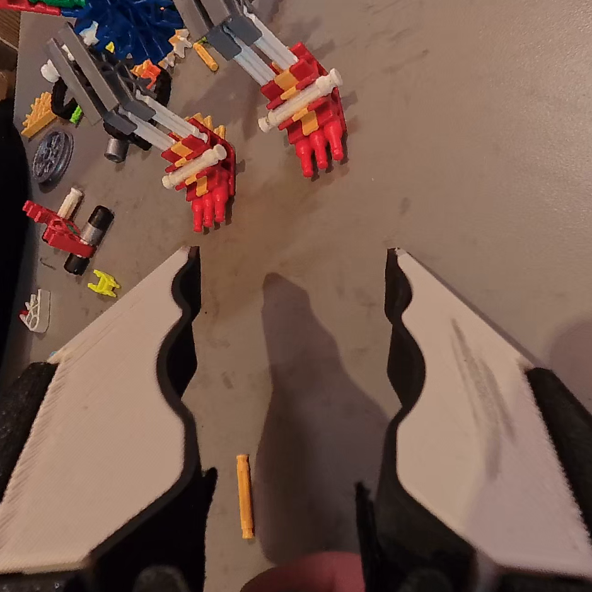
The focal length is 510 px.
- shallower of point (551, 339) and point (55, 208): Point (551, 339).
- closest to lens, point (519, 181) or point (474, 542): Point (474, 542).
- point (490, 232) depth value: 14.1cm.
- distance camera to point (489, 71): 15.4cm.
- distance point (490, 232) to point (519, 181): 1.6cm.
